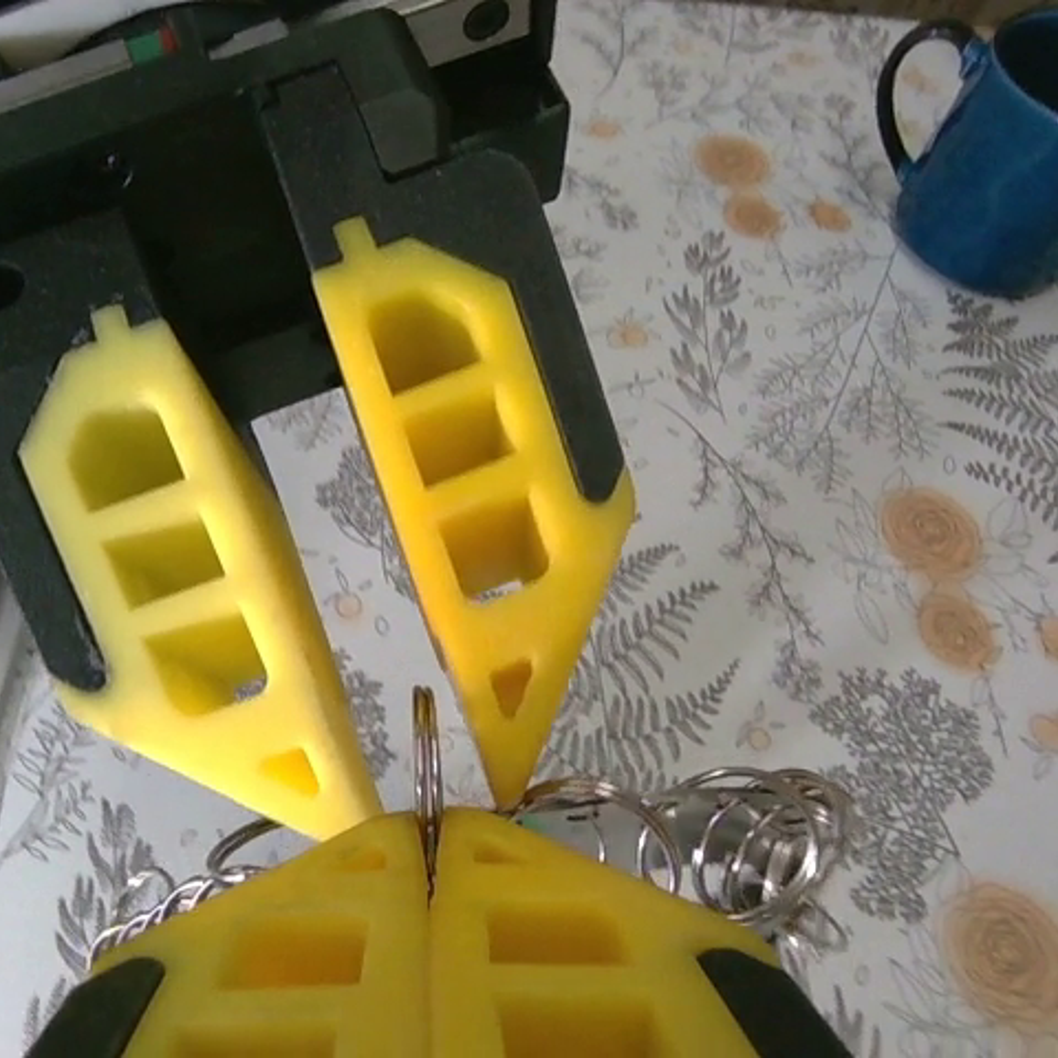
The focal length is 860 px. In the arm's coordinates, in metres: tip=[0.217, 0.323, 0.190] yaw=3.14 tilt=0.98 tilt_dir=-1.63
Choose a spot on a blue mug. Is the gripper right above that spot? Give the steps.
Blue mug: pixel (1006, 203)
Going straight down, the gripper lands at: (372, 973)
Gap right in the image ≈ 0.259 m
Gap up in the image ≈ 0.275 m
Image right, in the arm's axes = (cos(yaw), sin(yaw)) = (cos(3.14), sin(3.14)) = (-1.000, 0.002)
Image up, in the arm's axes = (-sin(yaw), cos(yaw)) = (-0.002, -1.000)
Move = gap right · image right + gap up · image up = 0.259 · (-1.000, 0.002) + 0.275 · (-0.002, -1.000) = (-0.260, -0.274) m
New position = tip + move = (0.217, 0.323) + (-0.260, -0.274) = (-0.043, 0.049) m
Distance to move = √((-0.260)² + (-0.274)²) = 0.378 m
Lined up (within 0.02 m)? 0.378 ≥ 0.02, so no
